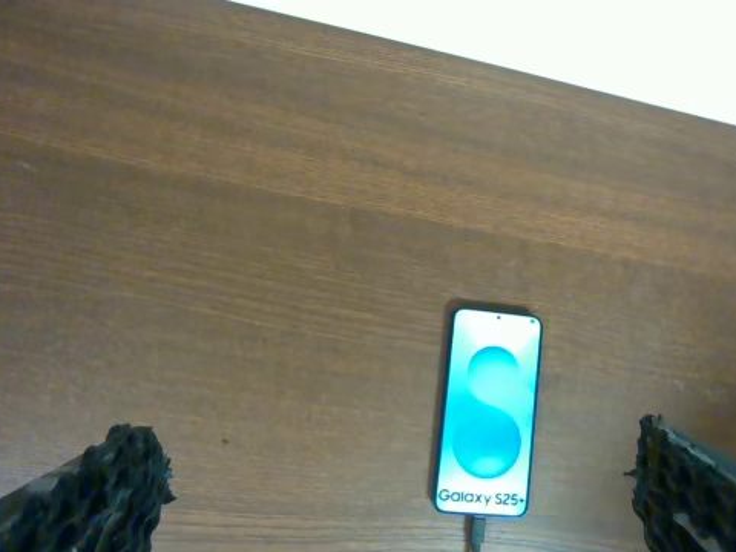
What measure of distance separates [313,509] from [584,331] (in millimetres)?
263

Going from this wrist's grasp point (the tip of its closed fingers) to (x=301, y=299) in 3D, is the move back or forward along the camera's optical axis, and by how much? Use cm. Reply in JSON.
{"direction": "forward", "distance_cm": 29.9}

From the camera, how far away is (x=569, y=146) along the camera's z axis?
432mm

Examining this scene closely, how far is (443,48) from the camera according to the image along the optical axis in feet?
1.393

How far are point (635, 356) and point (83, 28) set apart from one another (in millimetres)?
524

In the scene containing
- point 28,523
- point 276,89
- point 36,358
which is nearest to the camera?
point 28,523

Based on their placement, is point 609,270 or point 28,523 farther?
point 609,270

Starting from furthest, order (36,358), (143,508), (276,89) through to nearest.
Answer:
1. (276,89)
2. (36,358)
3. (143,508)

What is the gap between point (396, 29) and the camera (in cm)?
41.3

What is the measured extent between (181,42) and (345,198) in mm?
180

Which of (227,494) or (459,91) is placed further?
(459,91)

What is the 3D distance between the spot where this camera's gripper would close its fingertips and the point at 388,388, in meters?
0.303

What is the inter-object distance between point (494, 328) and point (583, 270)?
100 mm

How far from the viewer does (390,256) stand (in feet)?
1.328

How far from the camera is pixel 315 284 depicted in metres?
0.397

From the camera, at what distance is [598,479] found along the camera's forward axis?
0.400 m

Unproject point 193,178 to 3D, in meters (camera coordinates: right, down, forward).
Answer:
(-0.134, -0.076, 0.397)

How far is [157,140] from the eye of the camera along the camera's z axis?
397mm

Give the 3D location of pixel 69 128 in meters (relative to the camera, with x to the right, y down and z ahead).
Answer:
(-0.225, -0.112, 0.392)

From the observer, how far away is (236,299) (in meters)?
0.389

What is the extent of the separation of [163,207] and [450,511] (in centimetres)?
32.0

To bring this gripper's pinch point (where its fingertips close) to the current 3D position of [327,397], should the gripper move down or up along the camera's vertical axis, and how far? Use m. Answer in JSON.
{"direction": "down", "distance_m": 0.060}

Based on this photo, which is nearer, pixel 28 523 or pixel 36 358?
pixel 28 523

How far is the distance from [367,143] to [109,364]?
0.258 m

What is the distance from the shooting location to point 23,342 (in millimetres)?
372

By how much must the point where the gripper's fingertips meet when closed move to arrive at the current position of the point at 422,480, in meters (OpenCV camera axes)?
(0.037, 0.126, 0.292)

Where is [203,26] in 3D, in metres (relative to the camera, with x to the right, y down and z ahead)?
(-0.132, -0.201, 0.411)
